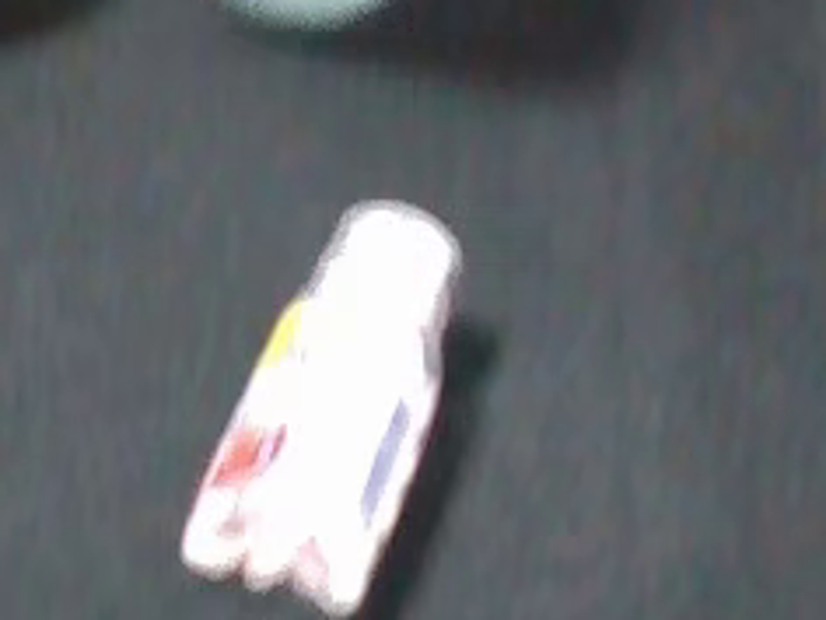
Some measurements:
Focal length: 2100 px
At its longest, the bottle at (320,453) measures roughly 0.09 m.
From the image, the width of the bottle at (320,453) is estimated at 0.04 m.
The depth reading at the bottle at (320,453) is 0.43 m.
